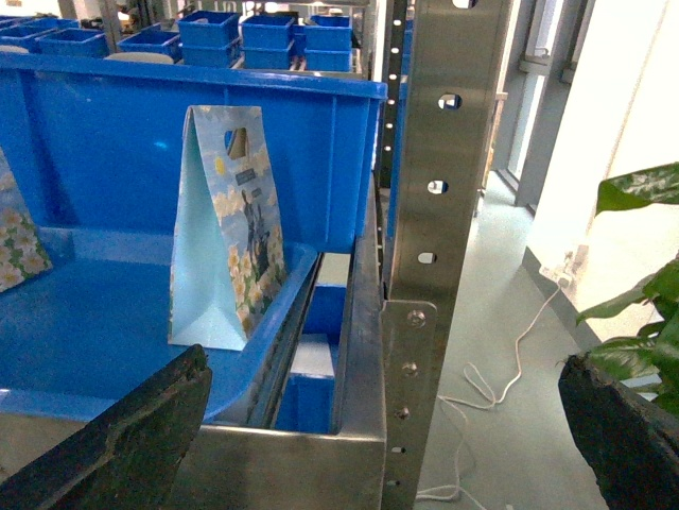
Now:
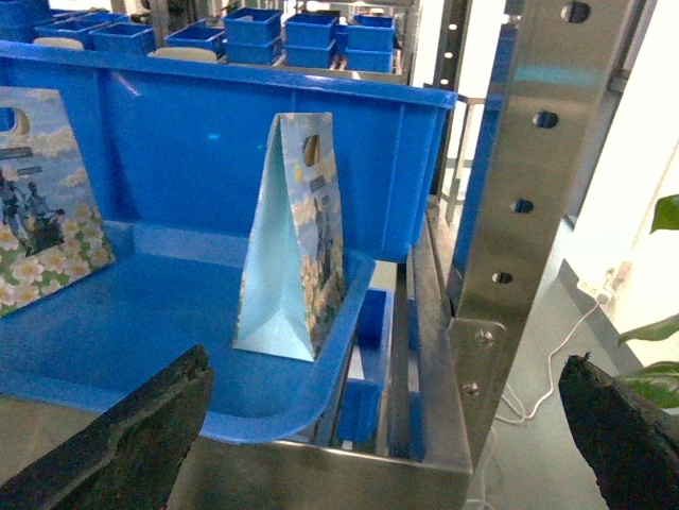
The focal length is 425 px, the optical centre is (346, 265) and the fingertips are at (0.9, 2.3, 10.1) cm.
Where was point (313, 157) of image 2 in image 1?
[244, 151]
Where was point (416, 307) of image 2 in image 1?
[352, 293]
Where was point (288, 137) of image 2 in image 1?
[204, 129]
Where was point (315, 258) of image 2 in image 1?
[246, 250]
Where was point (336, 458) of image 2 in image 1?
[255, 437]
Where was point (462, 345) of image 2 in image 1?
[396, 327]
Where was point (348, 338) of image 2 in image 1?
[279, 325]
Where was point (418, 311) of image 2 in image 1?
[354, 296]
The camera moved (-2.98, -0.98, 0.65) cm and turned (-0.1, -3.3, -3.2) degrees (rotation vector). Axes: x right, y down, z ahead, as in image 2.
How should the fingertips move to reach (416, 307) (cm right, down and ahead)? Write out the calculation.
Match in image 1: (352, 293)
Lens distortion: small
Without the rotation = (352, 293) rotated by (0.1, 3.3, 3.2) degrees = (375, 293)
Parallax in x = 375 − 416 = -41 px
Pixels from centre = 375 − 346 = 29 px
Depth = (focal length × move right − pixels from centre × move ahead) ÷ parallax = (425 × (-2.98) − 29 × 0.65) ÷ (-41) = (-1266.5 − 18.85) ÷ (-41) = -1285.35 ÷ (-41) = 31.3 cm
Right of the camera = (x − centre x) × depth ÷ focal length = (416 − 346) × 31.3 ÷ 425 = 5.2 cm
Down from the camera = (y − centre y) × depth ÷ focal length = (307 − 265) × 31.3 ÷ 425 = 3.1 cm
Offset = (right, down, depth) − fingertips = (5.2, 3.1, 31.3) − (0.9, 2.3, 10.1) = (4.3, 0.8, 21.2) cm
Would closing now pinch that exact spot? no
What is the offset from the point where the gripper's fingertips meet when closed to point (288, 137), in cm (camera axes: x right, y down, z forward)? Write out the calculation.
Match in image 1: (204, 129)
Lens distortion: small
Without the rotation = (204, 129) rotated by (0.1, 3.3, 3.2) degrees = (238, 124)
Parallax in x = 238 − 288 = -50 px
Pixels from centre = 238 − 346 = -108 px
Depth = (focal length × move right − pixels from centre × move ahead) ÷ parallax = (425 × (-2.98) − (-108) × 0.65) ÷ (-50) = (-1266.5 − (-70.2)) ÷ (-50) = -1196.3 ÷ (-50) = 23.9 cm
Right of the camera = (x − centre x) × depth ÷ focal length = (288 − 346) × 23.9 ÷ 425 = -3.3 cm
Down from the camera = (y − centre y) × depth ÷ focal length = (137 − 265) × 23.9 ÷ 425 = -7.2 cm
Offset = (right, down, depth) − fingertips = (-3.3, -7.2, 23.9) − (0.9, 2.3, 10.1) = (-4.2, -9.5, 13.8) cm
Would closing now pinch that exact spot? no
